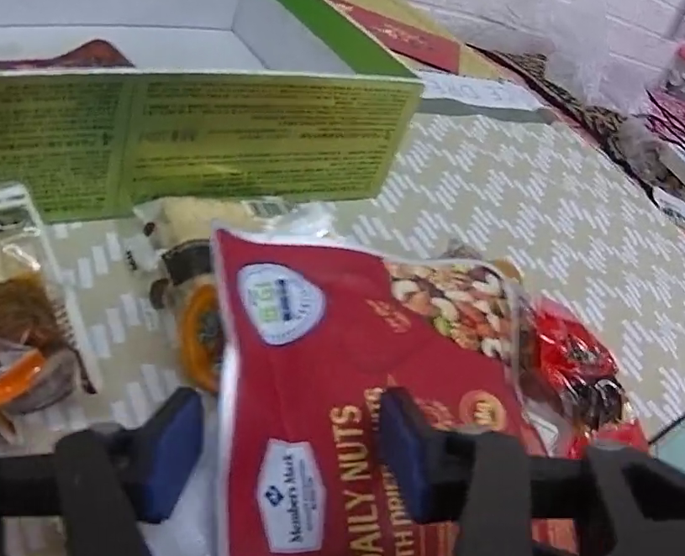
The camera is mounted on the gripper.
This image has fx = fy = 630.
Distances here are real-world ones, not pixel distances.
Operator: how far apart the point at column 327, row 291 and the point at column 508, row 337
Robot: 6.9 centimeters
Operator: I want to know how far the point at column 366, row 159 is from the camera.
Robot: 30.9 centimeters
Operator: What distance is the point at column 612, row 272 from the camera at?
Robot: 36.6 centimeters
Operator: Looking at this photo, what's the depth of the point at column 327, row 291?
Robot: 19.3 centimeters
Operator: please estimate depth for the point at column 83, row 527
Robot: 7.0 centimeters
